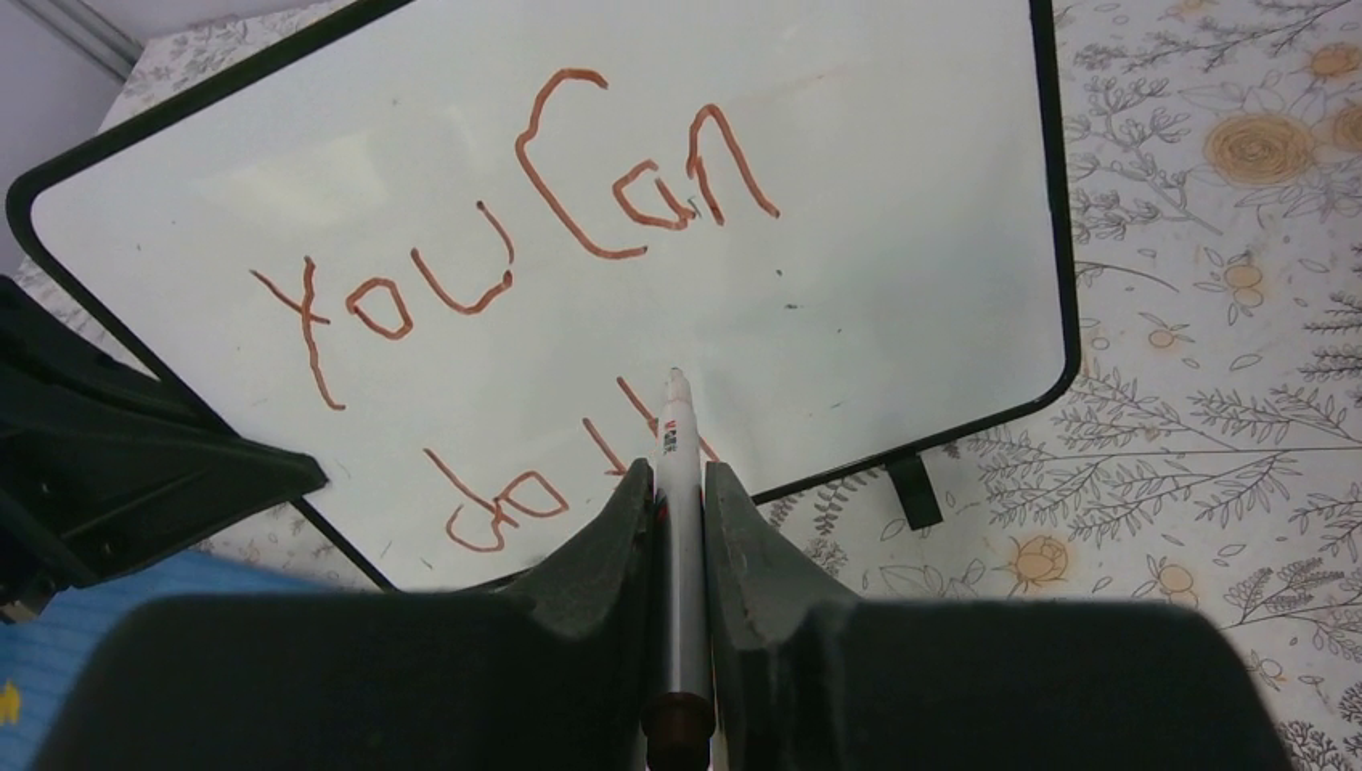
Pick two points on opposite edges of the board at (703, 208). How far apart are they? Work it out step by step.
True size: about 31.9 cm
Endpoints: (155, 370), (1056, 104)
Size in pixels = sqrt((1056 - 155)^2 + (370 - 104)^2) = 939 px
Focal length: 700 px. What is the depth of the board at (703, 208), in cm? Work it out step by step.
Distance = focal length * true size / size in pixels = 700 * 31.9 / 939 = 23.8 cm
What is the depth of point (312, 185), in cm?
22.0
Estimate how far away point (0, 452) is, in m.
0.216
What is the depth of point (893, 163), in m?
0.210
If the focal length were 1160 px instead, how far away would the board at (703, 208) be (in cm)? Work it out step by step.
Distance = focal length * true size / size in pixels = 1160 * 31.9 / 939 = 39.4 cm
